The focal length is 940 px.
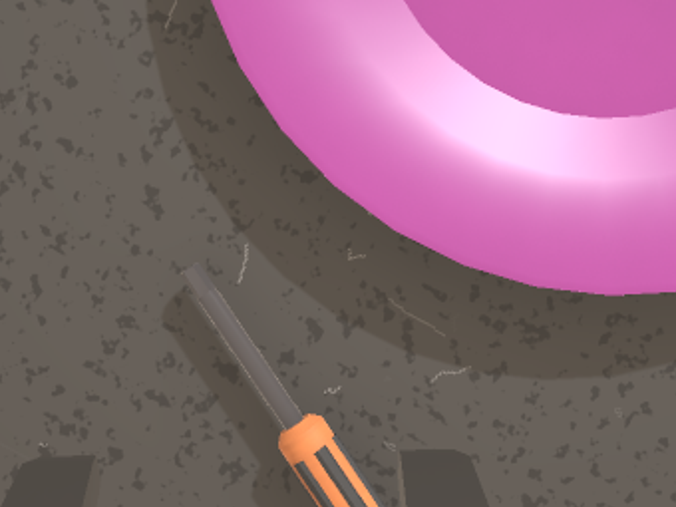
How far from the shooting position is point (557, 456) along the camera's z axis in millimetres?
312

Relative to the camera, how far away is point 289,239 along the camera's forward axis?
1.022ft

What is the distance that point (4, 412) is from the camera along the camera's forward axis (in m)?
0.313

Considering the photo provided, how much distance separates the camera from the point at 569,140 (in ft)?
0.999

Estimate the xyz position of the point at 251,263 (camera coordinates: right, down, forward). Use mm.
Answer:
(-29, 3, 312)

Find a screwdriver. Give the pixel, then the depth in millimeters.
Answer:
[305, 438], 295 millimeters

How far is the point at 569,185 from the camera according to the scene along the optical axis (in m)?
0.300

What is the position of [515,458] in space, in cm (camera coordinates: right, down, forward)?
(5.9, 6.8, 31.2)

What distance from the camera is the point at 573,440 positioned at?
312mm

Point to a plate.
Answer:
[599, 14]

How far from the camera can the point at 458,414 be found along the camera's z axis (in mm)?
312

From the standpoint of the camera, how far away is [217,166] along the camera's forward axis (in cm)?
31.1
